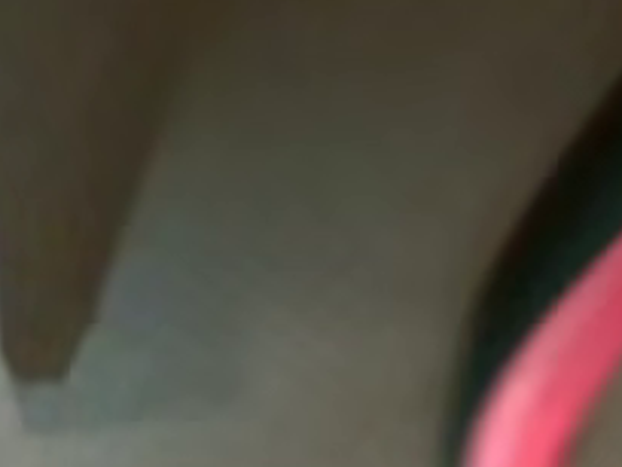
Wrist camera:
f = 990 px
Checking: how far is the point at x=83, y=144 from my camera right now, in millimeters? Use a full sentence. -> The estimated depth of the point at x=83, y=144 from the camera is 91 mm.
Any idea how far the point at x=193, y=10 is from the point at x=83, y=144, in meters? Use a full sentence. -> In the real scene, the point at x=193, y=10 and the point at x=83, y=144 are separated by 0.017 m, point to point.
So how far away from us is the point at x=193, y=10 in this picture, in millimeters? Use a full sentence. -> From the viewpoint of this photo, the point at x=193, y=10 is 84 mm away.
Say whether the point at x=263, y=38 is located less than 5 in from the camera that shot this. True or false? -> true
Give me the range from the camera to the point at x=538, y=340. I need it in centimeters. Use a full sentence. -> The range from the camera to the point at x=538, y=340 is 9.6 cm.
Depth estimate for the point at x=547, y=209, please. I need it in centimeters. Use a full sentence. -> Seen from the camera, the point at x=547, y=209 lies at a depth of 9.8 cm.
